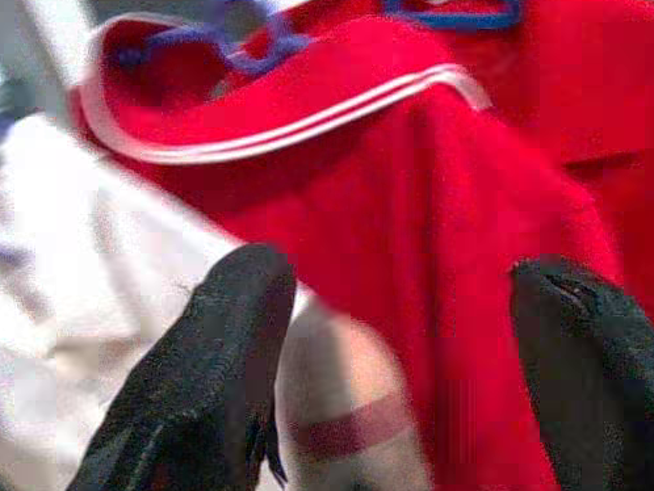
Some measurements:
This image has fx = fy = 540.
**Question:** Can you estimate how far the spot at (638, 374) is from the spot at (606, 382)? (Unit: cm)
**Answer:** 0.5 centimetres

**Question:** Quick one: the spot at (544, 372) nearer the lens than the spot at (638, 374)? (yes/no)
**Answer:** no

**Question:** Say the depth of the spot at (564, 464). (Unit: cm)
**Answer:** 7.9 centimetres

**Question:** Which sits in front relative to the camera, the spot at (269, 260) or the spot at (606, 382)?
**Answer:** the spot at (606, 382)

